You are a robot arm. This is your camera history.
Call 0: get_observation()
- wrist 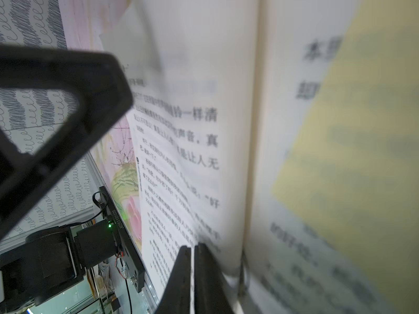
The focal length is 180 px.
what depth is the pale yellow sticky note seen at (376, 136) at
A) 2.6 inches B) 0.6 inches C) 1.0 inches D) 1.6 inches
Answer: D
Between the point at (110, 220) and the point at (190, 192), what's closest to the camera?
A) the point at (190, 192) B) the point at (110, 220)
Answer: A
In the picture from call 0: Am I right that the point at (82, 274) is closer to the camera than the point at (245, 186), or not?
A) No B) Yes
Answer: A
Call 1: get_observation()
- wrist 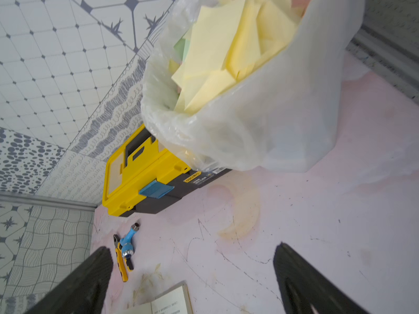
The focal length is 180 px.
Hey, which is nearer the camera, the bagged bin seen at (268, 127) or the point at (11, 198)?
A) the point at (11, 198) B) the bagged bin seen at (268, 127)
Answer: B
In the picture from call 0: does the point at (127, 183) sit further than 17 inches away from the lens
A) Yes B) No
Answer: B
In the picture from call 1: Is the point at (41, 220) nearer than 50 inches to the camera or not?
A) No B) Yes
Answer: B
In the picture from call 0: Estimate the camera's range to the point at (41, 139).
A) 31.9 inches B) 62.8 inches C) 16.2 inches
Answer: C
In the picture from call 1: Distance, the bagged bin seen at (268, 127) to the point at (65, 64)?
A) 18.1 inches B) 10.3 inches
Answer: A
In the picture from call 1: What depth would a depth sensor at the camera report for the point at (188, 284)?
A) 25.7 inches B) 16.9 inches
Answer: B
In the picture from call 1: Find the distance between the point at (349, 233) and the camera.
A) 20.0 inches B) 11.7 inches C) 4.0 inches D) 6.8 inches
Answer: B
